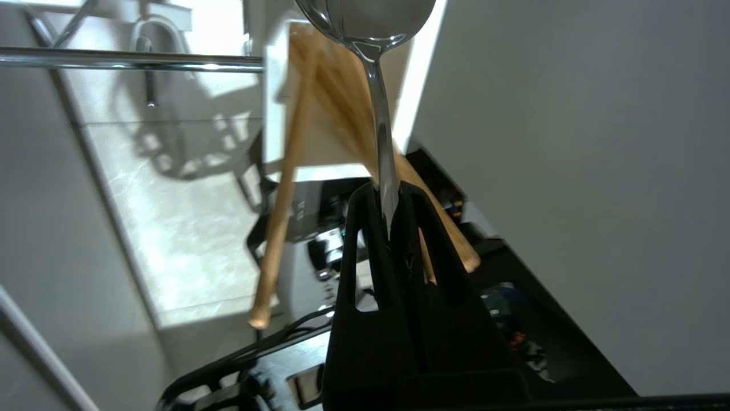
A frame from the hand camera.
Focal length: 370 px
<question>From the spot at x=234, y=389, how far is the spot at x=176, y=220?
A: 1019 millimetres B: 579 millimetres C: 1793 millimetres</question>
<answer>B</answer>
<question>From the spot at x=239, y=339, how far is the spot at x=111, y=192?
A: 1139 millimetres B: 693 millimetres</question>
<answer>B</answer>
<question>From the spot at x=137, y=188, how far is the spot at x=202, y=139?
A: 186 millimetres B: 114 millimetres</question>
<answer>A</answer>
